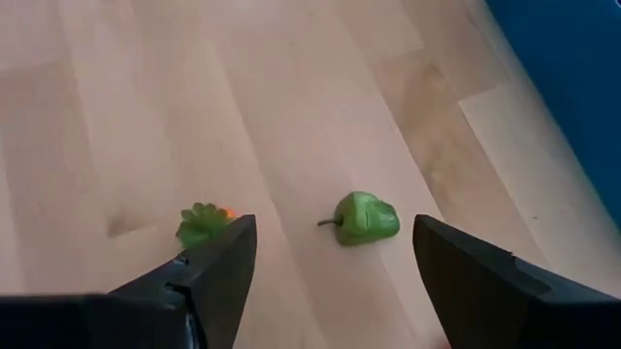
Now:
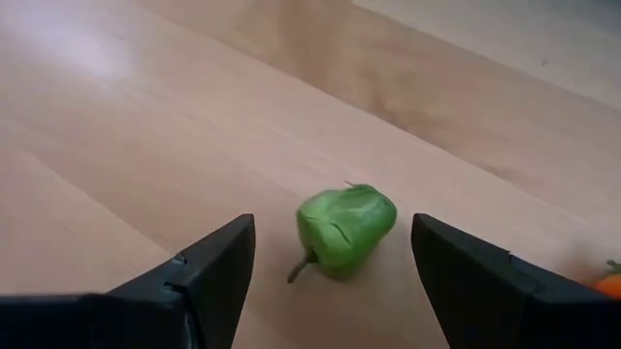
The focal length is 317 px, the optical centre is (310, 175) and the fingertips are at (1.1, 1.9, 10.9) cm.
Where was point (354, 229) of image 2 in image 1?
[373, 222]
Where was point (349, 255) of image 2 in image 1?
[363, 232]
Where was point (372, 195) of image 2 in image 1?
[392, 213]
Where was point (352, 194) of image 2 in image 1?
[383, 206]
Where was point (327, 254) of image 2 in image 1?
[353, 223]
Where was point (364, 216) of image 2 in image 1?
[382, 220]
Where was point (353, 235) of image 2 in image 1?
[371, 225]
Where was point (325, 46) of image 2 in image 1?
[424, 115]
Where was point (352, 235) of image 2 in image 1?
[371, 224]
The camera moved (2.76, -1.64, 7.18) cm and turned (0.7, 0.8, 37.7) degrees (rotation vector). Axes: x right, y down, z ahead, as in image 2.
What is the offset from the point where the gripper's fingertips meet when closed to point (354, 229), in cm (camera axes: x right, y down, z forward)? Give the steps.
Match in image 1: (373, 222)
Lens distortion: small
Corrected for the turn = (373, 222) rotated by (-0.7, -0.8, -37.7) degrees = (386, 179)
Disparity in y = 179 - 229 = -50 px
Pixels from centre = 179 - 175 = 4 px
Depth = (focal length · move down - pixels from centre · move ahead) / disparity = (317 · (-1.64) - 4 · 7.18) / (-50) = (-519.88 - 28.72) / (-50) = -548.6 / (-50) = 11.0 cm
Right of the camera = (x - centre x) · depth / focal length = (354 - 310) · 11.0 / 317 = 1.5 cm
Down from the camera = (y - centre y) · depth / focal length = (229 - 175) · 11.0 / 317 = 1.9 cm
Offset = (right, down, depth) - fingertips = (1.5, 1.9, 11.0) - (1.1, 1.9, 10.9) = (0.4, 0.0, 0.1) cm
Between the fingers? yes
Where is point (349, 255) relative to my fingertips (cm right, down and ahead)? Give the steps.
Match in image 1: (363, 232)
Lens distortion: small
Corrected for the turn = (363, 232) rotated by (-0.7, -0.8, -37.7) degrees = (384, 193)
Disparity in y = 193 - 255 = -62 px
Pixels from centre = 193 - 175 = 18 px
Depth = (focal length · move down - pixels from centre · move ahead) / disparity = (317 · (-1.64) - 18 · 7.18) / (-62) = (-519.88 - 129.24) / (-62) = -649.12 / (-62) = 10.5 cm
Right of the camera = (x - centre x) · depth / focal length = (349 - 310) · 10.5 / 317 = 1.3 cm
Down from the camera = (y - centre y) · depth / focal length = (255 - 175) · 10.5 / 317 = 2.6 cm
Offset = (right, down, depth) - fingertips = (1.3, 2.6, 10.5) - (1.1, 1.9, 10.9) = (0.2, 0.7, -0.4) cm
Between the fingers? yes
